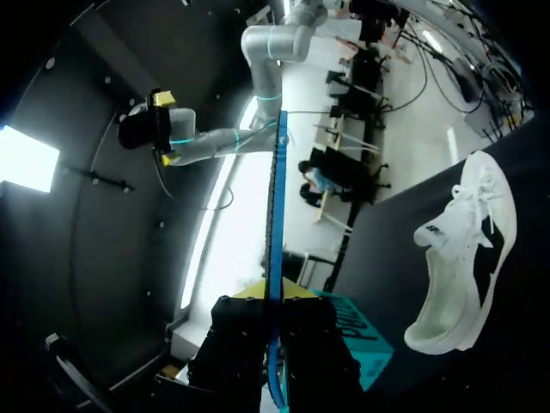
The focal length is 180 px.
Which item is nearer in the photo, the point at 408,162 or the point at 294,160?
the point at 408,162

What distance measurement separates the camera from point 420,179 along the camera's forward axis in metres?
1.299

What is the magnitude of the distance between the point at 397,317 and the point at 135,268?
339.0 cm

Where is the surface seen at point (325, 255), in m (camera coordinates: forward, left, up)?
(3.081, -0.885, -0.797)

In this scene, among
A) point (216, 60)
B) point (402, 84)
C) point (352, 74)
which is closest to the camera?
point (402, 84)

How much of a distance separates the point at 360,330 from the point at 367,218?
1.656 ft

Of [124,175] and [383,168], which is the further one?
[383,168]

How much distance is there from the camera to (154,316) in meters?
2.820

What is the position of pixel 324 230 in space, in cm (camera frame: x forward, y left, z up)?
(313.9, -86.9, -33.8)

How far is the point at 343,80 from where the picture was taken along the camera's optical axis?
3018 mm

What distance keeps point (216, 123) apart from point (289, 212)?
230.9cm

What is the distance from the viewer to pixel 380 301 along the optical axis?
389mm

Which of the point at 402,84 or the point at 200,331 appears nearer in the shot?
the point at 402,84

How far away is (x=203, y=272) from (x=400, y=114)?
438.0 cm

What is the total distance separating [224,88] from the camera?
3246 millimetres

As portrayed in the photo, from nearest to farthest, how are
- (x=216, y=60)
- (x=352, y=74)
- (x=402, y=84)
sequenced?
(x=402, y=84) → (x=216, y=60) → (x=352, y=74)

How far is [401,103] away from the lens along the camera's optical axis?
5.872ft

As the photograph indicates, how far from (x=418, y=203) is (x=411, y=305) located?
0.813 ft

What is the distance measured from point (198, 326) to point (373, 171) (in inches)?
180.88

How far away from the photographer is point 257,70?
1.365ft

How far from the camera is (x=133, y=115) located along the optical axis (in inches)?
9.05

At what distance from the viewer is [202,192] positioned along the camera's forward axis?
3.130m

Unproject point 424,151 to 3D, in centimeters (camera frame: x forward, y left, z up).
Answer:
(127.1, -146.4, 58.3)
